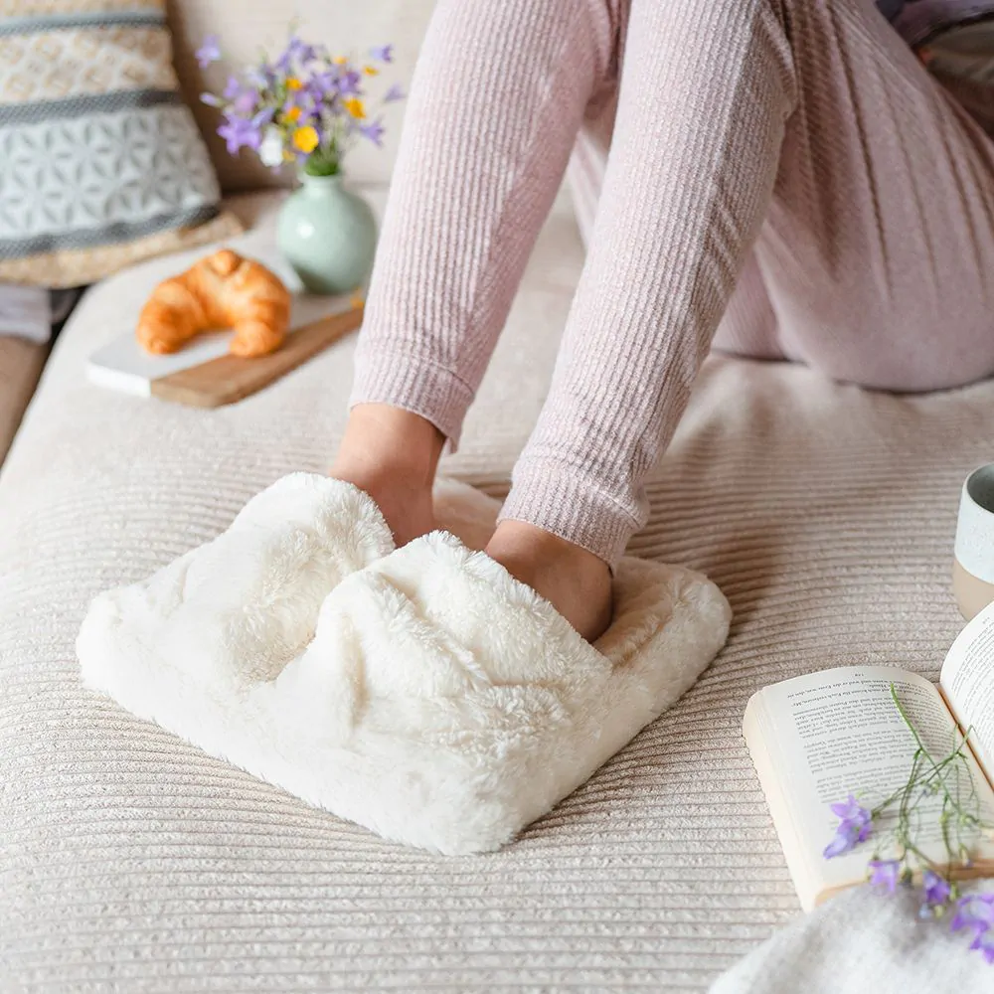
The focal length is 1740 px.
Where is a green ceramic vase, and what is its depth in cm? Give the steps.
Pixel: (327, 236)
Edge pixels: (305, 173), (344, 292)
Size in the image = √((344 - 305)² + (292 - 173)²) = 125 px
Physical size ≈ 9.8 cm
Depth = focal length × physical size / size in the image = 1740 × 9.8 / 125 = 136.4 cm
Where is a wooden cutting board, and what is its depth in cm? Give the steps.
Pixel: (214, 360)
Edge pixels: (92, 382), (361, 322)
Size in the image = √((361 - 92)² + (382 - 322)²) = 276 px
Physical size ≈ 19.9 cm
Depth = focal length × physical size / size in the image = 1740 × 19.9 / 276 = 125.5 cm
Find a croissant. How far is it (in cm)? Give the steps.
Pixel: (217, 306)
Edge pixels: (141, 314), (288, 298)
Size in the image = √((288 - 141)² + (314 - 298)²) = 148 px
Physical size ≈ 10.9 cm
Depth = focal length × physical size / size in the image = 1740 × 10.9 / 148 = 128.1 cm
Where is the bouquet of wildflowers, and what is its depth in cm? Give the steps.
Pixel: (300, 105)
Edge pixels: (201, 97), (402, 97)
Size in the image = 402 - 201 = 201 px
Physical size ≈ 15.4 cm
Depth = focal length × physical size / size in the image = 1740 × 15.4 / 201 = 133.3 cm
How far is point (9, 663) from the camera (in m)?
1.013
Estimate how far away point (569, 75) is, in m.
1.064
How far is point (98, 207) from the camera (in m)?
1.420
